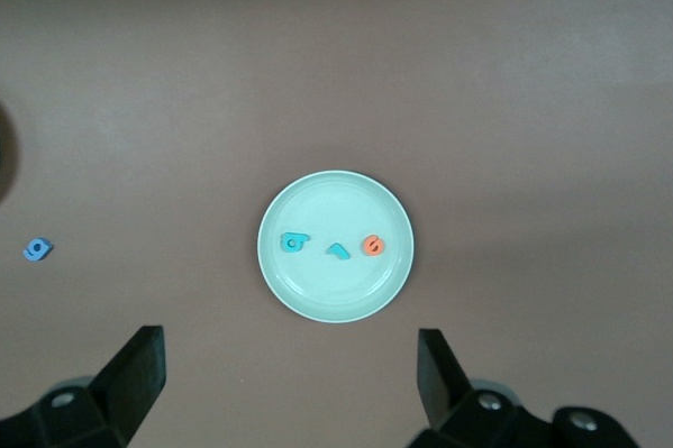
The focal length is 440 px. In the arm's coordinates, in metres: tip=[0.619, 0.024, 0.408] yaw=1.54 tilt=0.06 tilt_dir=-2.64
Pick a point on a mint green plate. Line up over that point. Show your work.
Mint green plate: at (335, 207)
Spot straight below the gripper: (323, 207)
Gap right in the image ≈ 0.016 m
Gap up in the image ≈ 0.000 m
Image right, in the arm's axes = (cos(yaw), sin(yaw)) = (cos(1.54), sin(1.54)) = (0.031, 1.000)
Image up, in the arm's axes = (-sin(yaw), cos(yaw)) = (-1.000, 0.031)
Move = gap right · image right + gap up · image up = 0.016 · (0.031, 1.000) + 0.000 · (-1.000, 0.031) = (0.000, 0.016) m
New position = tip + move = (0.619, 0.024) + (0.000, 0.016) = (0.619, 0.040) m
Distance to move = √(0.000² + 0.016²) = 0.016 m
Already lined up (within 0.02 m)? 0.016 < 0.02, so yes
